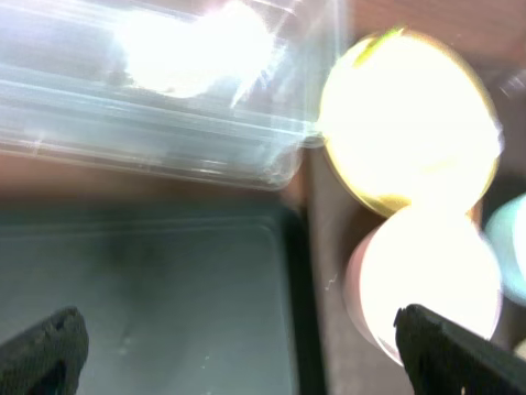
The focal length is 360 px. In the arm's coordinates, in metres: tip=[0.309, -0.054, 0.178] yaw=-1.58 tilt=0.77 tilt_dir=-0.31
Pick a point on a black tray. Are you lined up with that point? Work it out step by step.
Black tray: pixel (183, 277)
Spot straight below the gripper: (167, 305)
Error right in the image ≈ 0.011 m
Error up in the image ≈ 0.020 m
Image right, in the arm's axes = (cos(yaw), sin(yaw)) = (cos(-1.58), sin(-1.58)) = (-0.009, -1.000)
Image up, in the arm's axes = (-sin(yaw), cos(yaw)) = (1.000, -0.009)
Move = error right · image right + error up · image up = 0.011 · (-0.009, -1.000) + 0.020 · (1.000, -0.009) = (0.020, -0.011) m
New position = tip + move = (0.309, -0.054) + (0.020, -0.011) = (0.329, -0.065) m
Length of the move = √(0.020² + (-0.011)²) = 0.023 m
Lined up (within 0.02 m)? 0.023 ≥ 0.02, so no
